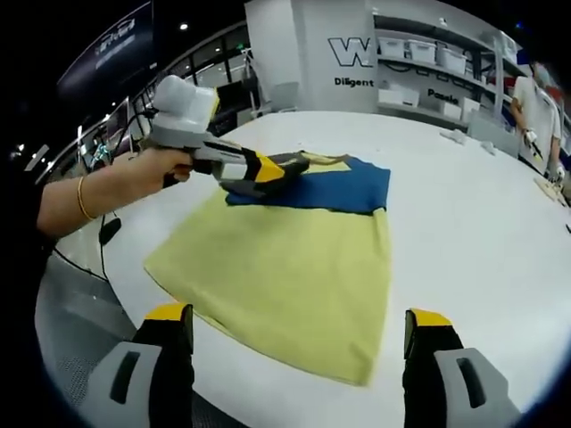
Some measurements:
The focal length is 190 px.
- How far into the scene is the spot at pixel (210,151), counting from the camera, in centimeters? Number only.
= 18.2
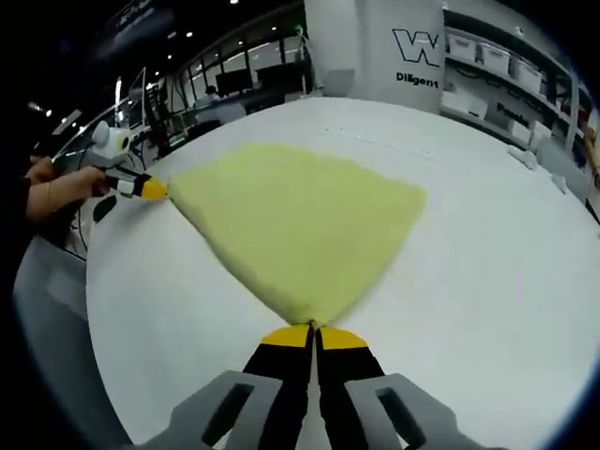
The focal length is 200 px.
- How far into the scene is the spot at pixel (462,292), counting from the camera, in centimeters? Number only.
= 12.6
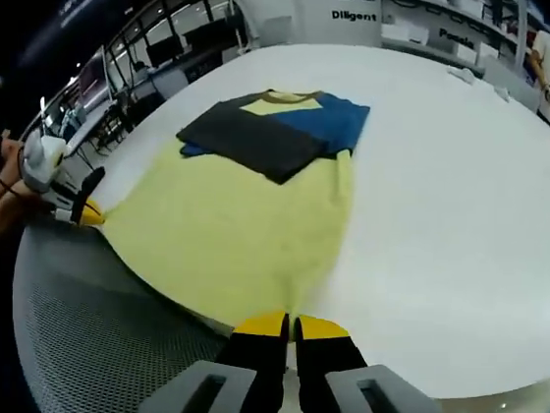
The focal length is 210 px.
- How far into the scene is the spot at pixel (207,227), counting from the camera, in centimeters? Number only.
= 22.4
